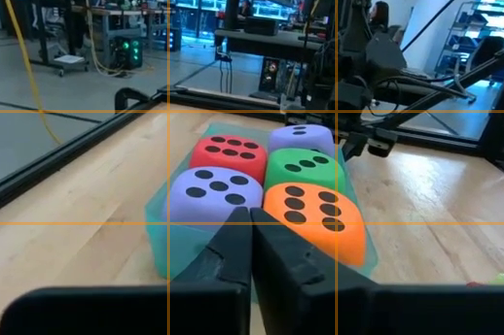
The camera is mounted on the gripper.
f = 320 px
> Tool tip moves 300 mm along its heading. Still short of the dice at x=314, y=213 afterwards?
Nope.
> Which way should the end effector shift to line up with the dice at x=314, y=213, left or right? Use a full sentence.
The dice at x=314, y=213 is positioned to the gripper's right.
